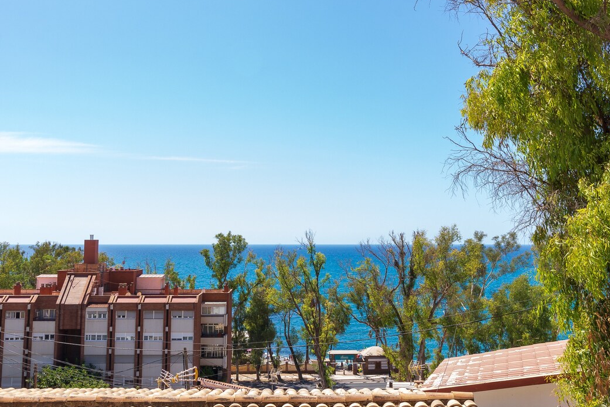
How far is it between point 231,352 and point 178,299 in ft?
20.1

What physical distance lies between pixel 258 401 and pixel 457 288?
31117 millimetres

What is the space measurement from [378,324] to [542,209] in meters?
29.5

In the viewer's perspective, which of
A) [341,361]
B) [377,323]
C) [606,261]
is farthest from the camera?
[341,361]

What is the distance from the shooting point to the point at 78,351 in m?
38.8

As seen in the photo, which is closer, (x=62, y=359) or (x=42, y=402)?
(x=42, y=402)

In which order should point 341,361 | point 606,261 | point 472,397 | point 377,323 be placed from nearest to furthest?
point 606,261 < point 472,397 < point 377,323 < point 341,361

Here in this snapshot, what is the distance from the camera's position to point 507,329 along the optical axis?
38.4 meters

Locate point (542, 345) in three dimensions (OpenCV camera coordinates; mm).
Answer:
(4422, 2649, 10447)

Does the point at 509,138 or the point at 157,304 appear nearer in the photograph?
the point at 509,138

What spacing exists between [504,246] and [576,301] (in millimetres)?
40517

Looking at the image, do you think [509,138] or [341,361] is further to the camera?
[341,361]

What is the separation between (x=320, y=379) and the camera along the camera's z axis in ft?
125

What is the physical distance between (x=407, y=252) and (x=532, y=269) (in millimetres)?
25409

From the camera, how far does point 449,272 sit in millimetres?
34697

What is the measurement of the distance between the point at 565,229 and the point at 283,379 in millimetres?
45542

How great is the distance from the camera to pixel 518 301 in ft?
128

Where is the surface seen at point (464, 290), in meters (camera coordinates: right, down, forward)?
(11.12, 6.05, 39.00)

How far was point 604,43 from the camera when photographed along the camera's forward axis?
265 inches

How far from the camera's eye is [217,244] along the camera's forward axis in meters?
53.6

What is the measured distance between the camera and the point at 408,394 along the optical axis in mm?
6915

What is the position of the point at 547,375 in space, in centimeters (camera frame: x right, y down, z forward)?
(317, 225, 734)

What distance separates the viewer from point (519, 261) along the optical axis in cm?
4382
